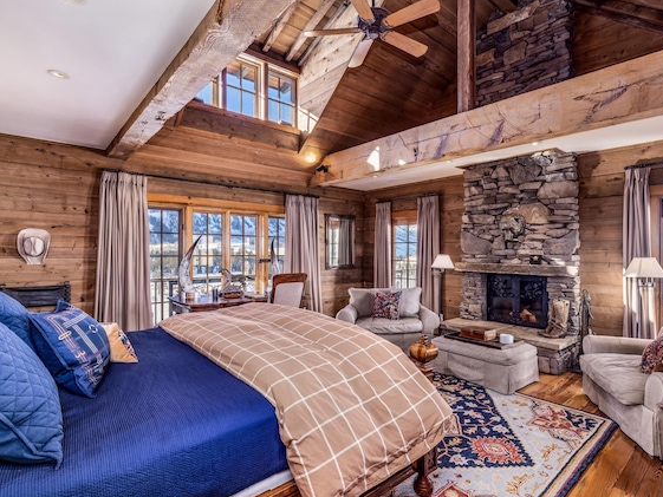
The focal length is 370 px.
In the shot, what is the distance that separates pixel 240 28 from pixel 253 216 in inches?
157

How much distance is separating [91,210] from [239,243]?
1.89m

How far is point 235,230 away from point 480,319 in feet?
12.2

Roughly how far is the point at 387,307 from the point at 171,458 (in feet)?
12.5

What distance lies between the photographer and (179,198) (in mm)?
4948

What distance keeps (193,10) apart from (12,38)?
3.66 feet

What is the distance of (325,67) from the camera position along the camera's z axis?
4850 millimetres

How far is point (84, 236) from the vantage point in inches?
171

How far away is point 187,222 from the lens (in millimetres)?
5028

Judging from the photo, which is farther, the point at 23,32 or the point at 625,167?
the point at 625,167

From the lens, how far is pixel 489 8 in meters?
5.01

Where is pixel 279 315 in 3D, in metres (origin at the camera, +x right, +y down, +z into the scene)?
(-0.35, 0.46, 2.50)

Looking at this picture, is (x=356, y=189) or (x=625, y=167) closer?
(x=625, y=167)

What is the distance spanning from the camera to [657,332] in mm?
3923

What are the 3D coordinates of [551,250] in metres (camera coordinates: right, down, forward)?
(2.66, 0.03, 4.42)

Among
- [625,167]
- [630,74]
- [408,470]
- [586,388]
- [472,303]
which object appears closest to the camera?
[408,470]

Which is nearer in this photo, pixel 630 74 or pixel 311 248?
pixel 630 74

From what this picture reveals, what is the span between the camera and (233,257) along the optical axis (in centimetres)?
548

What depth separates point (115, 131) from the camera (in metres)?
3.75

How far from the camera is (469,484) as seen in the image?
2.11m

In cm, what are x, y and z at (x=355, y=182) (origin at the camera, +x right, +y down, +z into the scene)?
(39, -109, 607)

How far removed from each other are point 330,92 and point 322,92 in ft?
0.63

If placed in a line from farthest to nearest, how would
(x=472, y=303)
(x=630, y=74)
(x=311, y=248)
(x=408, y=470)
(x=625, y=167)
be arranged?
(x=311, y=248) → (x=472, y=303) → (x=625, y=167) → (x=630, y=74) → (x=408, y=470)
